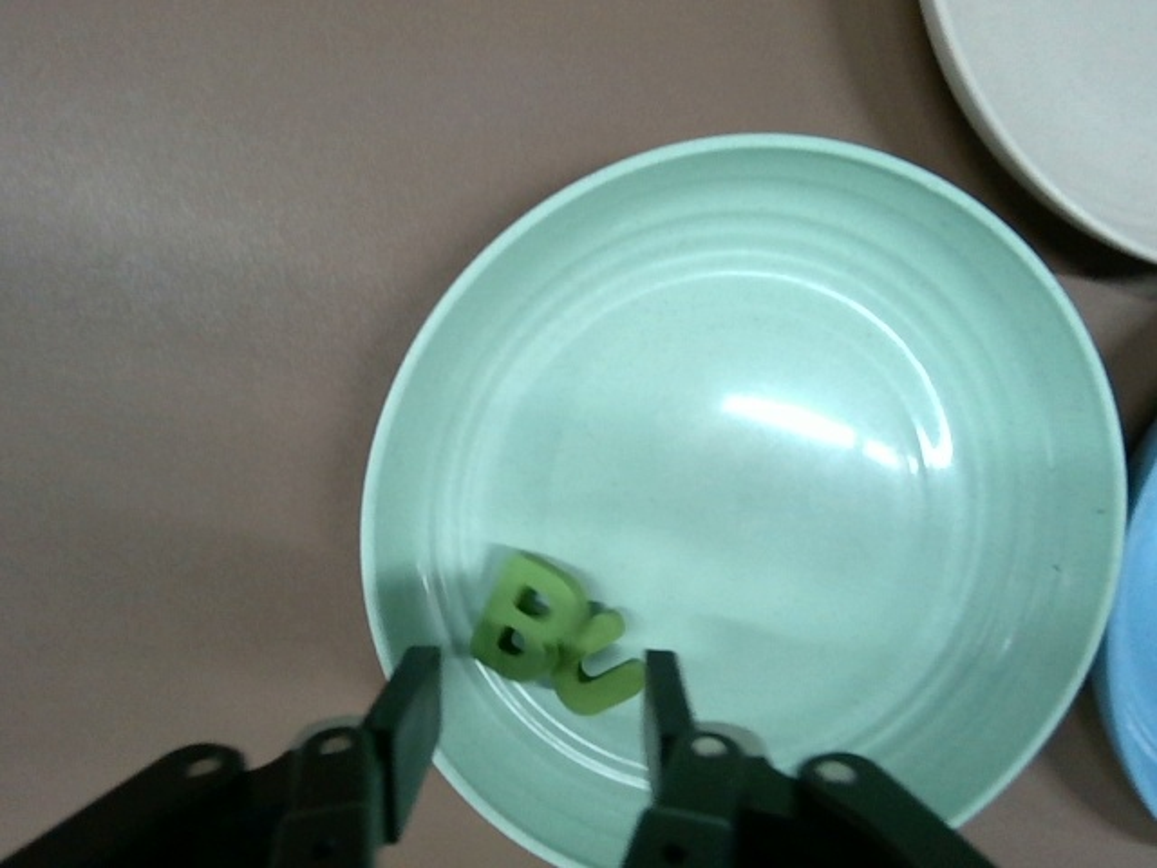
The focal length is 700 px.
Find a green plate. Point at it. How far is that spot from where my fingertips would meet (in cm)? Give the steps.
Where the fingertips would meet: at (540, 706), depth ≈ 16.4 cm
Green plate: at (760, 360), depth ≈ 19.4 cm
Forward = object depth - fingertip depth = 19.4 - 16.4 = 3.0 cm
Right of the fingertips ≈ 5.9 cm
Down from the fingertips ≈ -8.5 cm
Distance = √(forward² + right² + down²) = √(3.0² + 5.9² + (-8.5)²) = 10.8 cm
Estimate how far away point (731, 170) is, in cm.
16.9
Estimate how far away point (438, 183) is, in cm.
18.4
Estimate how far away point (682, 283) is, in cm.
18.8
